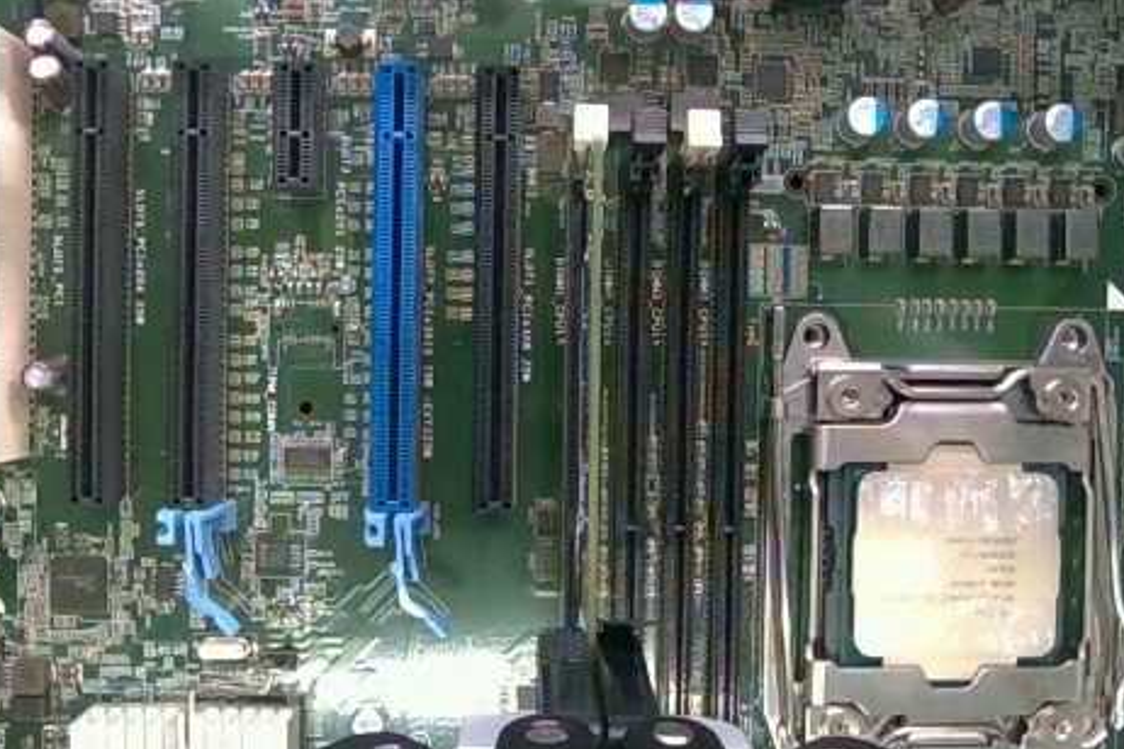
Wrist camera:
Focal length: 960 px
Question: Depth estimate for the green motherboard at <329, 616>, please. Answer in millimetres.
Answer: 202 millimetres from the camera.

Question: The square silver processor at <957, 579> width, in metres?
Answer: I'd estimate 0.045 metres.

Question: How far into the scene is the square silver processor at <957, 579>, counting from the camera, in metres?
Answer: The square silver processor at <957, 579> sits about 0.199 metres away.

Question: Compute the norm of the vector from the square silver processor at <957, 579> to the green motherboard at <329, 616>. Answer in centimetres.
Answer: ~13.2 centimetres

